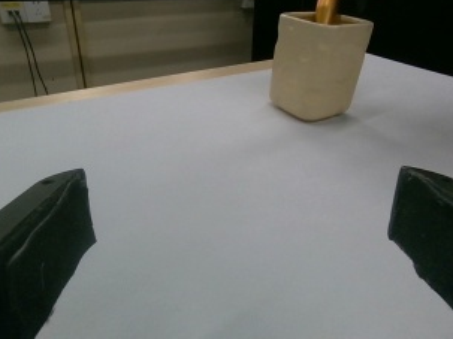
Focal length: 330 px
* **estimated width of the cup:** 0.095 m
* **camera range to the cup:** 0.339 m
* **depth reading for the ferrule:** 0.338 m
